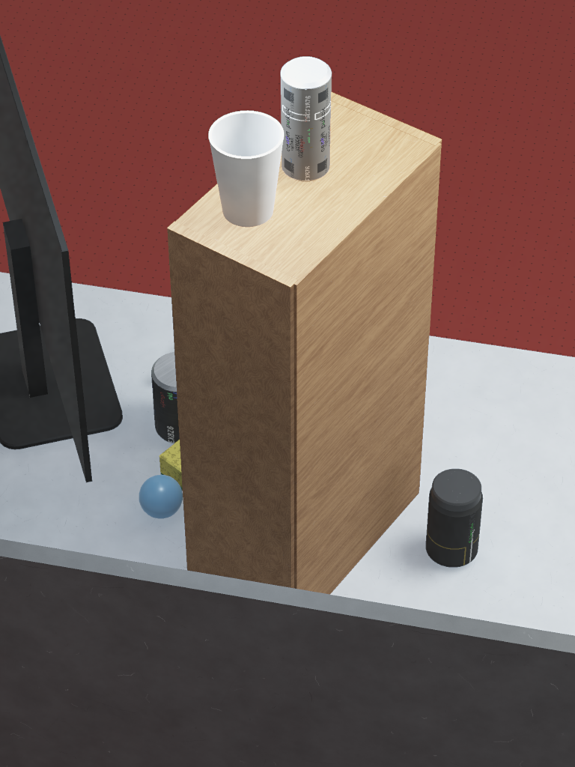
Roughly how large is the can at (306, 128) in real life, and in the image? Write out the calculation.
Physical size ~ 13.9 cm
Edges: (306, 57), (306, 181)
Size in pixels = 181 - 57 = 124 px
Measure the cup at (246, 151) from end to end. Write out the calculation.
Physical size ~ 12.2 cm
Edges: (246, 111), (246, 226)
Size in pixels = 226 - 111 = 115 px
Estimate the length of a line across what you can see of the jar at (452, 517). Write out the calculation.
Physical size ~ 6.6 cm
Edges: (427, 515), (480, 520)
Size in pixels = sqrt((480 - 427)**2 + (520 - 515)**2) = 53 px
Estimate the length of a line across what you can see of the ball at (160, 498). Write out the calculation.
Physical size ~ 5.6 cm
Edges: (160, 475), (160, 518)
Size in pixels = 518 - 475 = 43 px
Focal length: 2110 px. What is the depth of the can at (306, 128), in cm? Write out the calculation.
Distance from the camera = focal length * physical size / size in pixels = 2110 * 13.9 / 124 = 236.5 cm
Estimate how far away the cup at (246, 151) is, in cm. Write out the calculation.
Distance from the camera = focal length * physical size / size in pixels = 2110 * 12.2 / 115 = 223.8 cm
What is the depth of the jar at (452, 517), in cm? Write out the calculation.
Distance from the camera = focal length * physical size / size in pixels = 2110 * 6.6 / 53 = 262.8 cm
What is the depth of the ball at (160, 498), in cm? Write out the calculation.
Distance from the camera = focal length * physical size / size in pixels = 2110 * 5.6 / 43 = 274.8 cm
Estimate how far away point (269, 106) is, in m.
4.72
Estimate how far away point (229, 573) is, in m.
2.60
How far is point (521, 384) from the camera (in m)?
2.90
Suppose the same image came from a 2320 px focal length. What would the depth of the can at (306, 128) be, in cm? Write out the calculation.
Distance from the camera = focal length * physical size / size in pixels = 2320 * 13.9 / 124 = 260.1 cm
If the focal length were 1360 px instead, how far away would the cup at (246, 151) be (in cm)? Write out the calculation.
Distance from the camera = focal length * physical size / size in pixels = 1360 * 12.2 / 115 = 144.3 cm
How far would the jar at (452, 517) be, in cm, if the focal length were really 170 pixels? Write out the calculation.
Distance from the camera = focal length * physical size / size in pixels = 170 * 6.6 / 53 = 21.2 cm
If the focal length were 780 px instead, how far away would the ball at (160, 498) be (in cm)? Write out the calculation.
Distance from the camera = focal length * physical size / size in pixels = 780 * 5.6 / 43 = 101.6 cm
